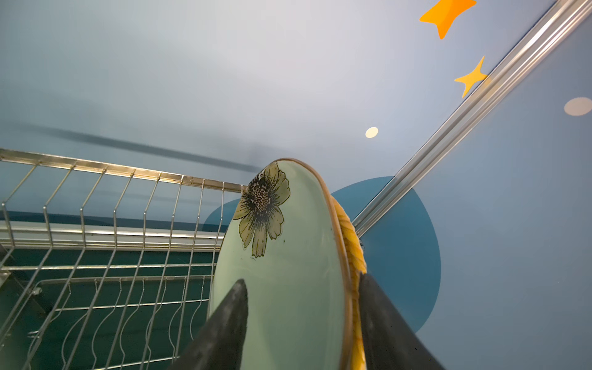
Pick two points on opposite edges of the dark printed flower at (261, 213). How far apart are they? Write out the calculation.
Physical span ≈ 8.0 cm
Edges: (248, 245), (279, 170)
Apparent span = √((279 − 248)² + (245 − 170)²) = 81 px
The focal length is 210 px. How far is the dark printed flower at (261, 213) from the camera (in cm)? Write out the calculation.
Distance = focal length × physical span ÷ apparent span = 210 × 8.0 ÷ 81 = 20.7 cm
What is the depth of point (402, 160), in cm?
49.2
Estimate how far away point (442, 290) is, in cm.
42.8
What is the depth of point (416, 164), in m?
0.49
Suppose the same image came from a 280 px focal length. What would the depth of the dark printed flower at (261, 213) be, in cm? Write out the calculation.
Distance = focal length × physical span ÷ apparent span = 280 × 8.0 ÷ 81 = 27.7 cm
